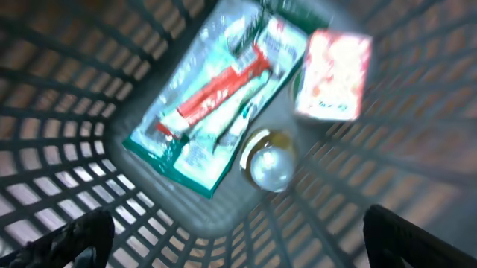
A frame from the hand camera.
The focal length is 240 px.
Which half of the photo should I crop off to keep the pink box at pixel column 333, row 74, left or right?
left
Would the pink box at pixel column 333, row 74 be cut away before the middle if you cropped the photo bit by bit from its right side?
yes
